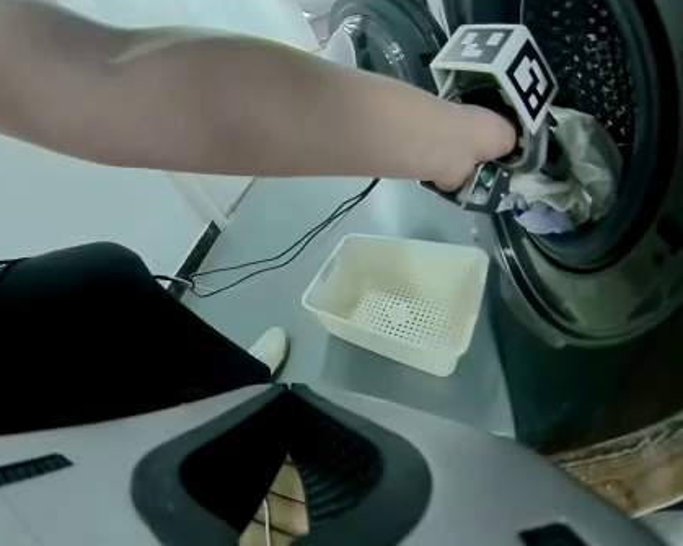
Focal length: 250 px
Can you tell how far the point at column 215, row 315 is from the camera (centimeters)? 87.0cm.
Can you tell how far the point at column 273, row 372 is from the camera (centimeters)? 62.0cm.
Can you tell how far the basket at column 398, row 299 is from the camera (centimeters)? 67.4cm.
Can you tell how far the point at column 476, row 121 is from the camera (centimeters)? 17.3cm.
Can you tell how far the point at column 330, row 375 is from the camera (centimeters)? 59.5cm.
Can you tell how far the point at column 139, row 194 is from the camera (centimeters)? 86.1cm.
